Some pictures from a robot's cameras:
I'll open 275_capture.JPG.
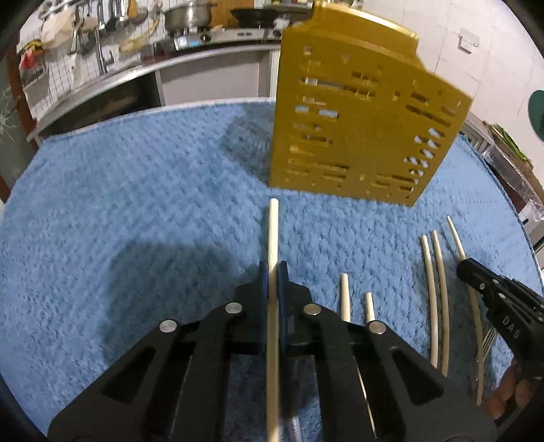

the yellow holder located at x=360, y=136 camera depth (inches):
5.2
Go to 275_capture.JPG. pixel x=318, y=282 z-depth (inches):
5.2
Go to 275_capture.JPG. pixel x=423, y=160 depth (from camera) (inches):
5.7
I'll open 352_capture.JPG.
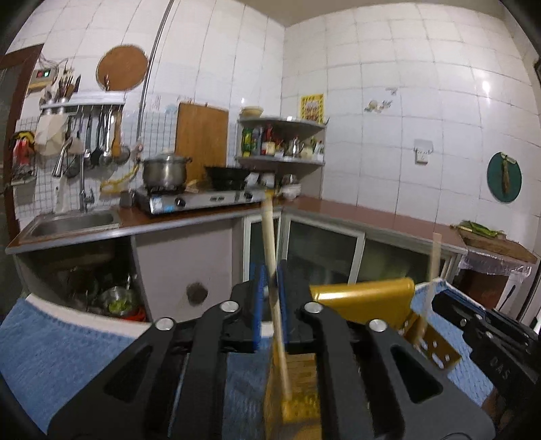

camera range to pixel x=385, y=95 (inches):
48.5
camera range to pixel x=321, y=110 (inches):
64.8
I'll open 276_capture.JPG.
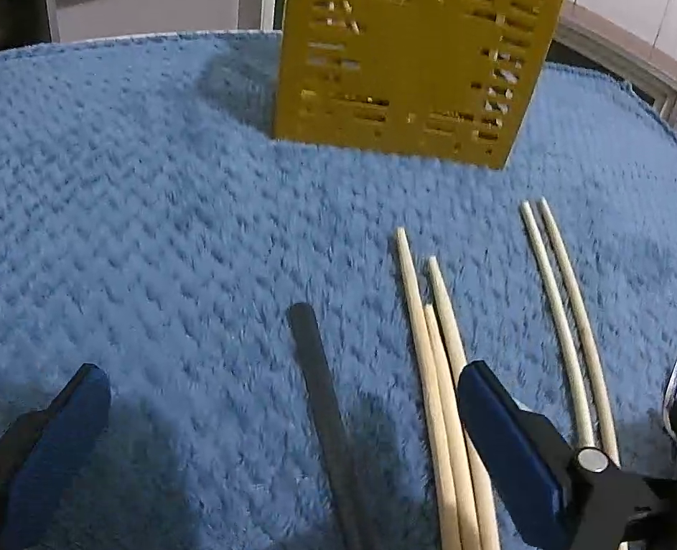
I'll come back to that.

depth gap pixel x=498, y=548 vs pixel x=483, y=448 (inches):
0.9
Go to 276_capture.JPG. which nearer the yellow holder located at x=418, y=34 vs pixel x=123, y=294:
pixel x=123, y=294
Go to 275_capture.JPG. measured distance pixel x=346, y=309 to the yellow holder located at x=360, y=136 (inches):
4.6
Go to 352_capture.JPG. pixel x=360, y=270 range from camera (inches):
40.8
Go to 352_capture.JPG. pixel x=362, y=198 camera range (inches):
59.9
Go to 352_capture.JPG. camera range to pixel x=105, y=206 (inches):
37.9
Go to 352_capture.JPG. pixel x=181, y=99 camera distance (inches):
47.4
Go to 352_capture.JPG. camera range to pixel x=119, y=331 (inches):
8.8
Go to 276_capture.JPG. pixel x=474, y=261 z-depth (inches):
8.2
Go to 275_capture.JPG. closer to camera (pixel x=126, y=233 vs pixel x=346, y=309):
pixel x=346, y=309
